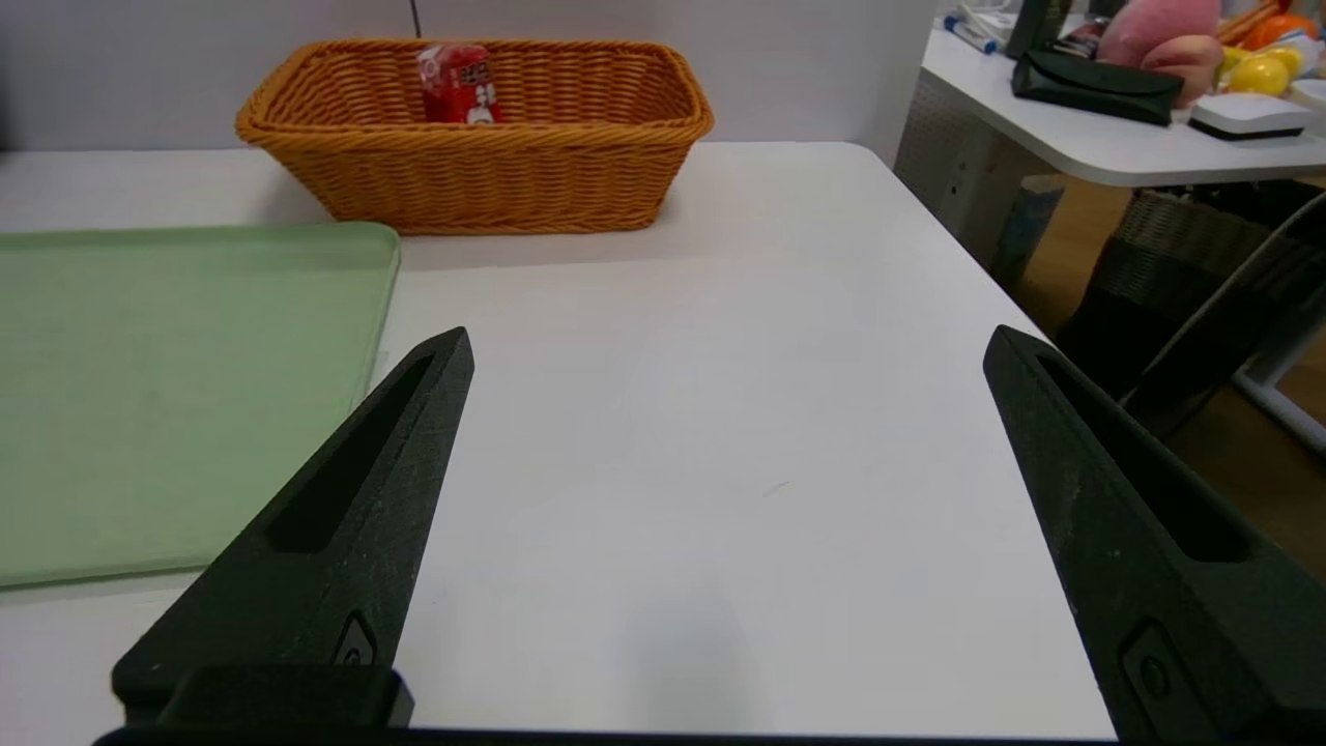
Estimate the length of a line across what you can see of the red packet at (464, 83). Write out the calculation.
Physical size: about 4.9 cm
Edges: (422, 90), (490, 80)
Size in pixels = sqrt((490 - 422)^2 + (90 - 80)^2) = 69 px
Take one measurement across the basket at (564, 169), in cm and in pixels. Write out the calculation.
Physical size: about 26.7 cm
Edges: (240, 136), (699, 136)
Size in pixels = 699 - 240 = 459 px
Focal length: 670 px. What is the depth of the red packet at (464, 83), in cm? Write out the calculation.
Depth = focal length * physical size / size in pixels = 670 * 4.9 / 69 = 47.6 cm
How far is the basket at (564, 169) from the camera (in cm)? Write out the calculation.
Depth = focal length * physical size / size in pixels = 670 * 26.7 / 459 = 39.0 cm
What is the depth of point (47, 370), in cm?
34.7
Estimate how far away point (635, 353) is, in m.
0.385
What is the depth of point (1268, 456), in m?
1.364
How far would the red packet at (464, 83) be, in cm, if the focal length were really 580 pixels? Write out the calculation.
Depth = focal length * physical size / size in pixels = 580 * 4.9 / 69 = 41.2 cm
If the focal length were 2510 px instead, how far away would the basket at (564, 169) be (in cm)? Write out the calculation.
Depth = focal length * physical size / size in pixels = 2510 * 26.7 / 459 = 146.0 cm
